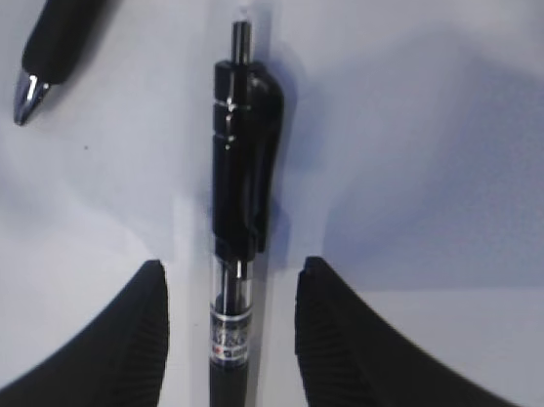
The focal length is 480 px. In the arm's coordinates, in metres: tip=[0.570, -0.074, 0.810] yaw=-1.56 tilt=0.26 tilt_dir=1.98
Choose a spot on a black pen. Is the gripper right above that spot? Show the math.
Black pen: at (236, 230)
Going straight down, the gripper lands at: (230, 269)
Gap right in the picture: about 0.001 m
Gap up in the picture: about 0.012 m
Picture right, in the arm's axes = (cos(yaw), sin(yaw)) = (cos(-1.56), sin(-1.56)) = (0.011, -1.000)
Picture up, in the arm's axes = (-sin(yaw), cos(yaw)) = (1.000, 0.011)
Move = gap right * picture right + gap up * picture up = 0.001 * (0.011, -1.000) + 0.012 * (1.000, 0.011) = (0.012, -0.001) m
Goal = tip + move = (0.570, -0.074) + (0.012, -0.001) = (0.582, -0.075) m
Length of the move = sqrt(0.012^2 + (-0.001)^2) = 0.012 m
Lined up (within 0.02 m)? 0.012 < 0.02, so yes
